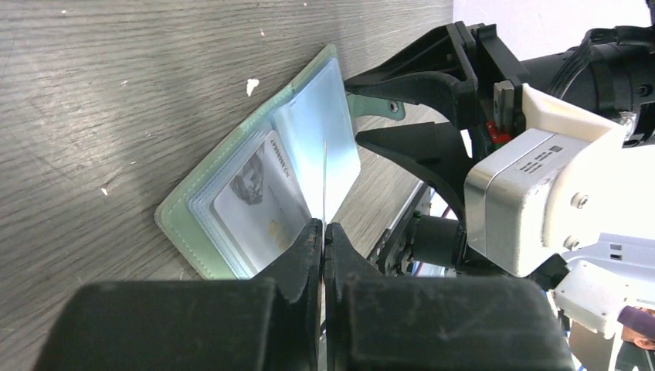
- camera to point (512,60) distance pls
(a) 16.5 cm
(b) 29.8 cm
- a
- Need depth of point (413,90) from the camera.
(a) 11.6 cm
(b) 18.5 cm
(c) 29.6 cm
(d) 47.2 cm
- b
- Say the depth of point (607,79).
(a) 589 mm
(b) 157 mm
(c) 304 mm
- b
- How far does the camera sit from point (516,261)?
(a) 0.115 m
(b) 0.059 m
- a
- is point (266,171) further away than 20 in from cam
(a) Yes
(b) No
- b
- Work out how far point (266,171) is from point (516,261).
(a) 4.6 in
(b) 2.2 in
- a
